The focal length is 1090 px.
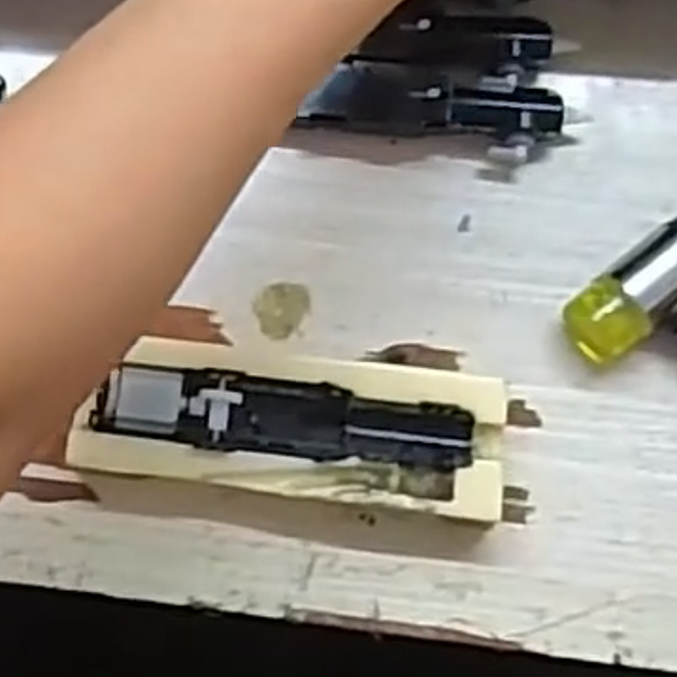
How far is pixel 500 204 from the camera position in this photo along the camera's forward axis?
1.299ft

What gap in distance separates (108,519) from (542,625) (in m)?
0.145

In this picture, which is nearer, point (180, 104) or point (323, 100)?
point (180, 104)

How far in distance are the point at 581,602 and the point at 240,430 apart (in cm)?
12.4

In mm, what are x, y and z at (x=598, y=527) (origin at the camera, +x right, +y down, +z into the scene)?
(84, 60, 382)

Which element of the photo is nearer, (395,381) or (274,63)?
(274,63)

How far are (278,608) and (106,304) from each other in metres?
0.169

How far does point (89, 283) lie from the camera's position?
0.229 m

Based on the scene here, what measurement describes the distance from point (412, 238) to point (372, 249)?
0.015 m

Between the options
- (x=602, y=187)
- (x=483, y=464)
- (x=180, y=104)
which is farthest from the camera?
(x=602, y=187)

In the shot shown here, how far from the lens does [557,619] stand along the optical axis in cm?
37.8

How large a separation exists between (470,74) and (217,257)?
11.2 cm

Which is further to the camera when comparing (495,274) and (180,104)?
(495,274)

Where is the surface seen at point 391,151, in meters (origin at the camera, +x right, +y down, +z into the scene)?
(0.019, -0.068, 0.398)

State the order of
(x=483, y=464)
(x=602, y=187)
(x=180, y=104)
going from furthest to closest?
1. (x=602, y=187)
2. (x=483, y=464)
3. (x=180, y=104)

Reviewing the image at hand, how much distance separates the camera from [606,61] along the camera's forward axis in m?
0.411

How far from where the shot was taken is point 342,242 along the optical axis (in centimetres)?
39.0

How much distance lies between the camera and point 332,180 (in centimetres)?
39.4

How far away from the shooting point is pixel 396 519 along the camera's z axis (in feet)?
1.242

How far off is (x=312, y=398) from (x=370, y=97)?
10.9 cm

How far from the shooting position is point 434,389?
36.5 cm

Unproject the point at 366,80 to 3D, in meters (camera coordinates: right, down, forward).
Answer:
(0.010, -0.092, 0.384)

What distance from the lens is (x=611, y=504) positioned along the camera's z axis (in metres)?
0.384
